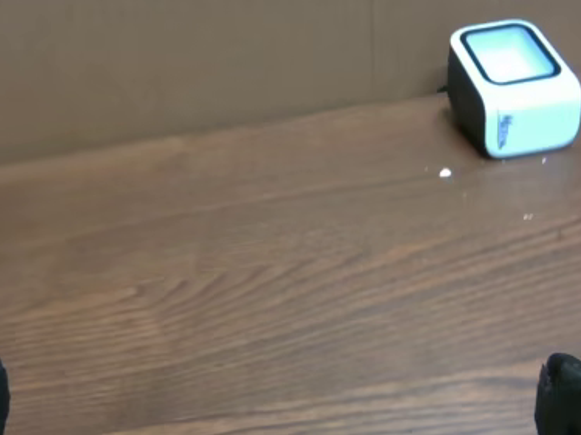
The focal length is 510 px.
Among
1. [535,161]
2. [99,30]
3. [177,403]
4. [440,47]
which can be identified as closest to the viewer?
[177,403]

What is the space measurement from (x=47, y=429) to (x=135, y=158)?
0.33 m

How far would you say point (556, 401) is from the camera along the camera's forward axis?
8.5cm

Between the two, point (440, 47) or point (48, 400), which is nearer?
point (48, 400)

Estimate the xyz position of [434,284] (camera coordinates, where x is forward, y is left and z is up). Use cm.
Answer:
(36.1, -10.1, -4.7)

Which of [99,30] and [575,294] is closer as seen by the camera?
[575,294]

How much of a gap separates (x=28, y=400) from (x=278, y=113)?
0.40 meters

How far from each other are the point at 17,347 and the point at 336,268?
0.785ft

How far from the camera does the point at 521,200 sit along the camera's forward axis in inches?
16.76

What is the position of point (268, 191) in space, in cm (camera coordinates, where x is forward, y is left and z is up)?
(47.8, 2.1, 2.5)

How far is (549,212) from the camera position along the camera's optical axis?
40.9 centimetres

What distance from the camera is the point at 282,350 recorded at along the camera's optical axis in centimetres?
32.8

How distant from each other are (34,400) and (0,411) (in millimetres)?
262

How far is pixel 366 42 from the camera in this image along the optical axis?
22.20 inches

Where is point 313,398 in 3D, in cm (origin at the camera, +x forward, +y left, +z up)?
(29.8, -1.3, -10.6)

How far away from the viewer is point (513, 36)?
0.49 meters

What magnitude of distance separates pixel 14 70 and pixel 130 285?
12.41 inches

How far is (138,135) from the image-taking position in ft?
1.96

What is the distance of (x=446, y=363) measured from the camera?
1.013ft

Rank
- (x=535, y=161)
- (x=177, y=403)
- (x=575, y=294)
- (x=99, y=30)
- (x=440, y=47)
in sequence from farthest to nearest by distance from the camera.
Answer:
1. (x=440, y=47)
2. (x=99, y=30)
3. (x=535, y=161)
4. (x=575, y=294)
5. (x=177, y=403)

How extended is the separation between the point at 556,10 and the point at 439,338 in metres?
0.44

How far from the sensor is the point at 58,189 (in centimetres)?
52.5

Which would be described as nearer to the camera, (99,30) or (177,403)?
(177,403)
